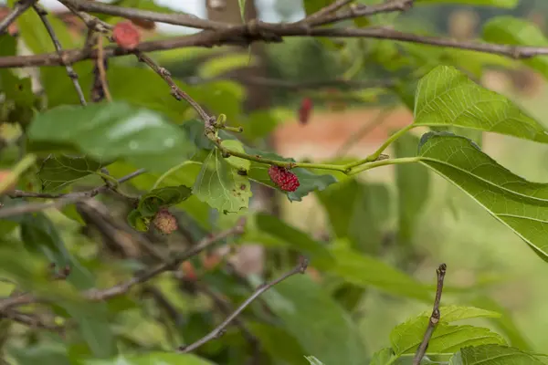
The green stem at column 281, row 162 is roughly 0.3cm across.
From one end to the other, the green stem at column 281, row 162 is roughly 7.5cm.
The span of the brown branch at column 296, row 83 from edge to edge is 0.8cm.
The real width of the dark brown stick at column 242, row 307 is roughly 0.4cm.
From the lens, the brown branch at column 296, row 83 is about 103.4cm away.
